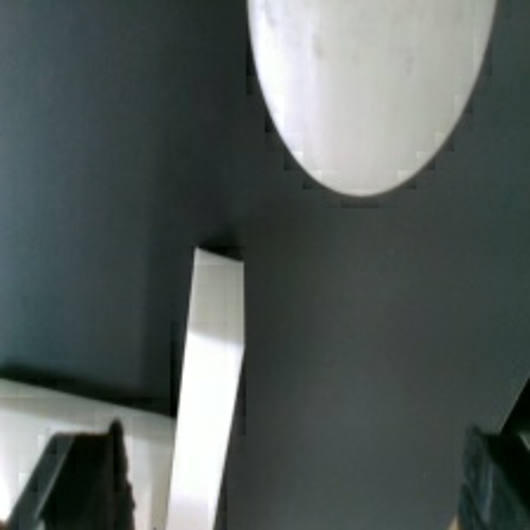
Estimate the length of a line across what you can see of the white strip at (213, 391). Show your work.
True span ≈ 2.1 cm
Endpoints: (180, 388), (236, 394)
Span in pixels = sqrt((236 - 180)^2 + (394 - 388)^2) = 56 px
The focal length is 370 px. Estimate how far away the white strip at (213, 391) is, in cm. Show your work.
Depth = focal length * true span / span in pixels = 370 * 2.1 / 56 = 13.9 cm
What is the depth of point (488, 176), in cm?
15.5
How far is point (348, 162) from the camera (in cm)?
8.9
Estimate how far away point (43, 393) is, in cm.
17.3
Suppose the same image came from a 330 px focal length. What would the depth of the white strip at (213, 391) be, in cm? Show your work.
Depth = focal length * true span / span in pixels = 330 * 2.1 / 56 = 12.4 cm
